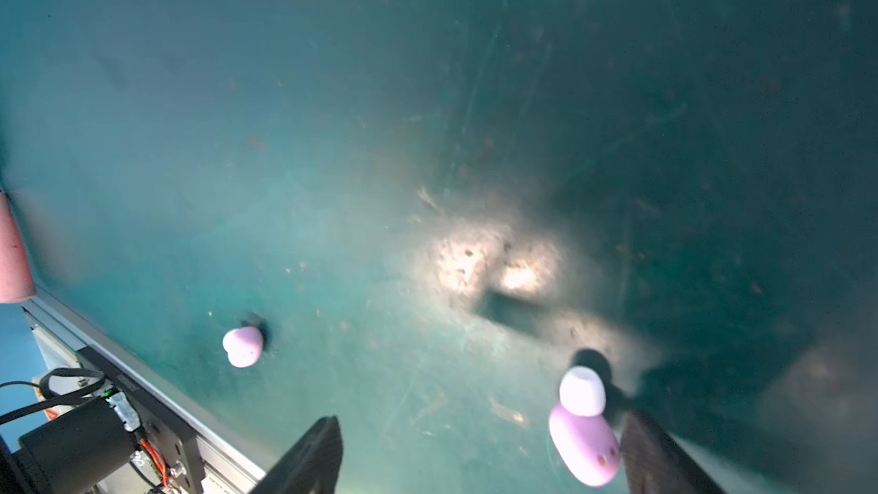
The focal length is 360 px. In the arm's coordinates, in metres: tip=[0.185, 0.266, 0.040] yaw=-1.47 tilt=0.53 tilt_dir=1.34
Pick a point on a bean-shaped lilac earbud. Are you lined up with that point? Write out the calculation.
Bean-shaped lilac earbud: pixel (583, 450)
Where the gripper would land: (510, 363)
Gap right in the image ~ 0.027 m
Gap up in the image ~ -0.009 m
Image right, in the arm's axes = (cos(yaw), sin(yaw)) = (cos(-1.47), sin(-1.47)) = (0.101, -0.995)
Image up, in the arm's axes = (-sin(yaw), cos(yaw)) = (0.995, 0.101)
Move = gap right * image right + gap up * image up = 0.027 * (0.101, -0.995) + (-0.009) * (0.995, 0.101) = (-0.006, -0.028) m
New position = tip + move = (0.185, 0.266) + (-0.006, -0.028) = (0.179, 0.238) m
Length of the move = sqrt((-0.006)**2 + (-0.028)**2) = 0.029 m
Lined up (within 0.02 m)? 0.029 >= 0.02, so no
